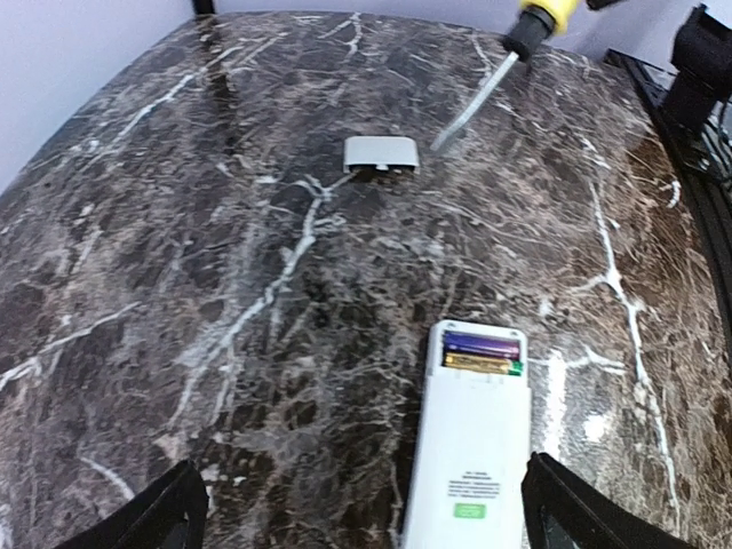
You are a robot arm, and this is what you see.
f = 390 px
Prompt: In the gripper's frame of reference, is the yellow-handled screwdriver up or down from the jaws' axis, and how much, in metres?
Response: Up: 0.125 metres.

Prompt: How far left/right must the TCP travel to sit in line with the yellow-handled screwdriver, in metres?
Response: Right: 0.061 metres.

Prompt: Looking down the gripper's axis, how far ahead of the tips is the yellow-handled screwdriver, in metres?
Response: 0.067 metres.

